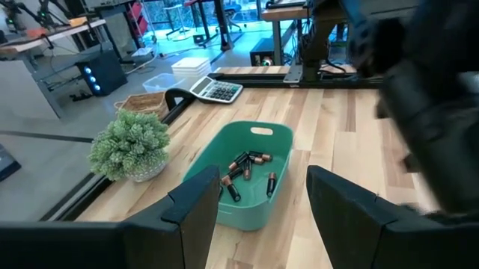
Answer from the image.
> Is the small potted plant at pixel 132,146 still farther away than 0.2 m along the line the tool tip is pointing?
yes
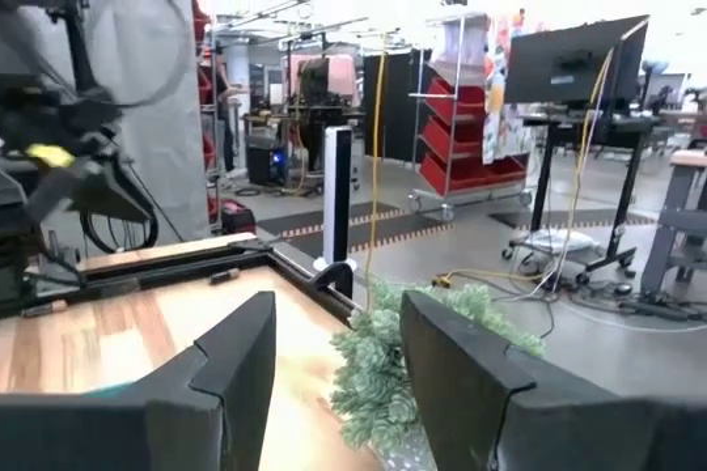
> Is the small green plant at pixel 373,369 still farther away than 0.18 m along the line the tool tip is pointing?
no
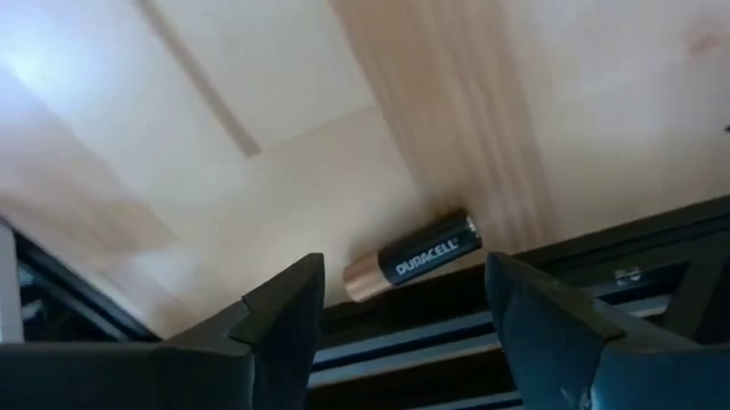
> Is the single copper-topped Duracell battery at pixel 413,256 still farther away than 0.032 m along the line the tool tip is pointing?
no
